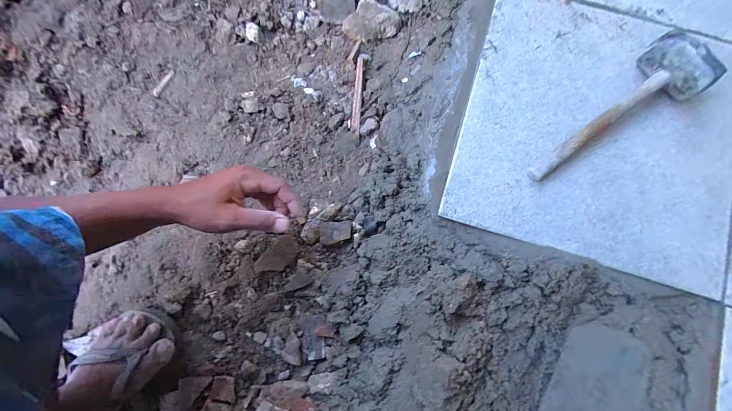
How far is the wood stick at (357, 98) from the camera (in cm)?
55.7
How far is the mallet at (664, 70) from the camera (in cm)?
45.0
